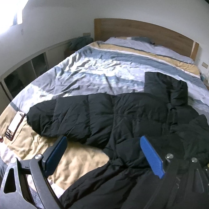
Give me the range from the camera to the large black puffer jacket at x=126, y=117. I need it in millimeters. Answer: 340 millimeters
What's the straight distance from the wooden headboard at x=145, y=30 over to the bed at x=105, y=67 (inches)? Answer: 47.4 inches
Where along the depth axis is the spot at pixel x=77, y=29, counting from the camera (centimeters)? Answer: 147.5 centimeters
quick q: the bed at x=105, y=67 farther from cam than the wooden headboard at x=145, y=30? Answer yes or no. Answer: No
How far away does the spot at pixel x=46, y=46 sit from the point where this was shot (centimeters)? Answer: 114.7 centimeters
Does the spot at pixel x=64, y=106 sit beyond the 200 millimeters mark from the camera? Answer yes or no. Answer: Yes
